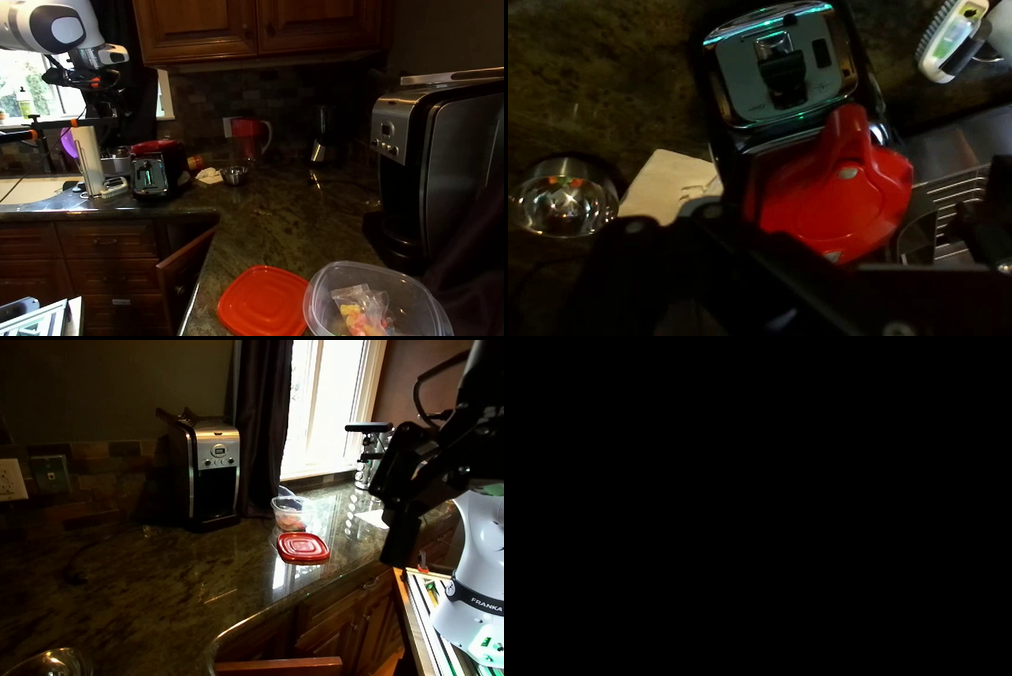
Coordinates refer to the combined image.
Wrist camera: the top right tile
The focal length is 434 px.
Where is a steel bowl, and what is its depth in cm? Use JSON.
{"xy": [563, 168], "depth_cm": 51.1}
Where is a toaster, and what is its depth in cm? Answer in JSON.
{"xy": [777, 69], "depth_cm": 33.6}
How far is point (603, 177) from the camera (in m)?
0.524
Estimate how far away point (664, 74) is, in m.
0.482
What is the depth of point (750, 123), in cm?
33.5
